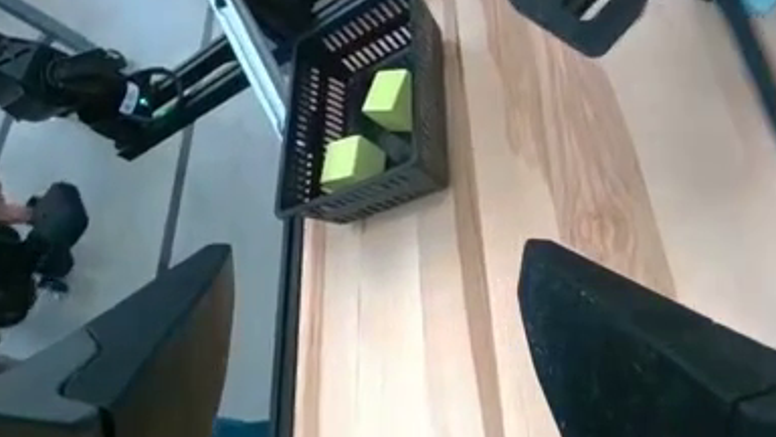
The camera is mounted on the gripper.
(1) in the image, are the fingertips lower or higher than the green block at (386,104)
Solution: Lower.
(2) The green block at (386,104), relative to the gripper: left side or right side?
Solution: Right.
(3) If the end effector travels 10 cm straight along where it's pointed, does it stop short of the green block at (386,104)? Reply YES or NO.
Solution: YES.
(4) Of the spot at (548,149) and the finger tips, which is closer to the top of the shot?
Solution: The spot at (548,149).
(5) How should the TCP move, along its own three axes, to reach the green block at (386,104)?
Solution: 3.2 cm to the right / 6.0 cm down / 31.4 cm forward.
